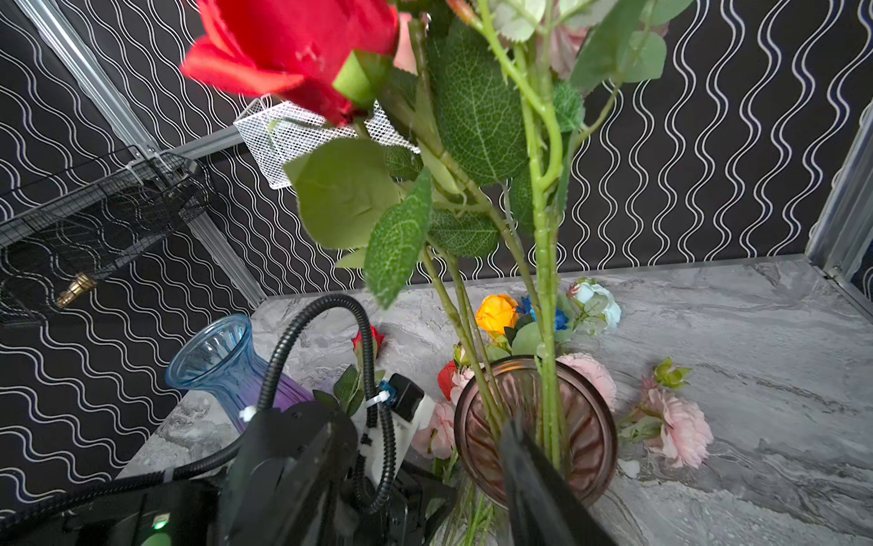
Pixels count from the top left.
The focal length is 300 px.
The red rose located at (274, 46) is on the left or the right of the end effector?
left
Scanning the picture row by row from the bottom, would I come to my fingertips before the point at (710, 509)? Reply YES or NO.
NO.
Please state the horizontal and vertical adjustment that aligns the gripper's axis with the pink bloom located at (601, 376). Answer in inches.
The alignment correction needed for the pink bloom located at (601, 376) in gripper coordinates is 9 in right and 8 in down.
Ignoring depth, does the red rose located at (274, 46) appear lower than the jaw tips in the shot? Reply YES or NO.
NO.
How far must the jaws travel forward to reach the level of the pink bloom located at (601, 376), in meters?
That'd be 0.21 m.
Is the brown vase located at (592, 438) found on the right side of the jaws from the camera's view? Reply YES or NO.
YES
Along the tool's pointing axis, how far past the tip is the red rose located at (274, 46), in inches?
About 1 in.
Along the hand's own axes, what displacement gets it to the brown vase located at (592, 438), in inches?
You'd move 4 in right, 3 in down and 2 in forward.
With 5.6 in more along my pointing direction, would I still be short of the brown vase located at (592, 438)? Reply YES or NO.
NO
